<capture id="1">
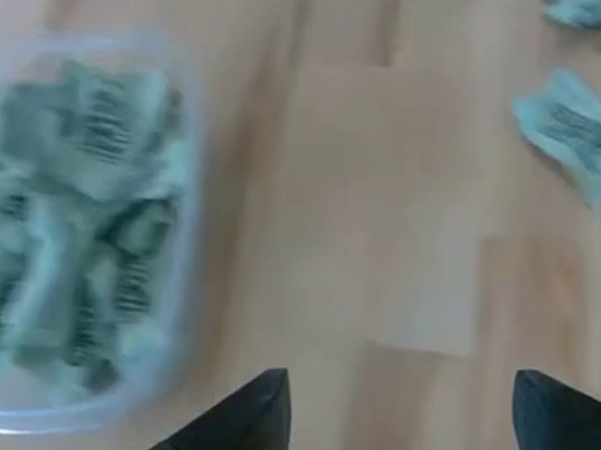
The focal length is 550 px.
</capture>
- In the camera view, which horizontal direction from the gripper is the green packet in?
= right
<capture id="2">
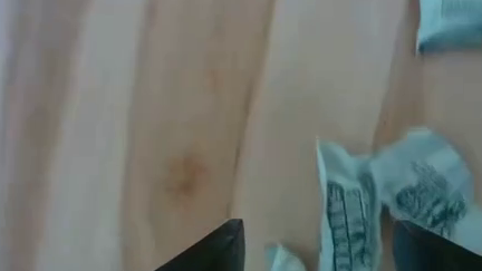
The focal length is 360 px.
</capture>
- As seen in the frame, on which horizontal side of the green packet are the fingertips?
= left
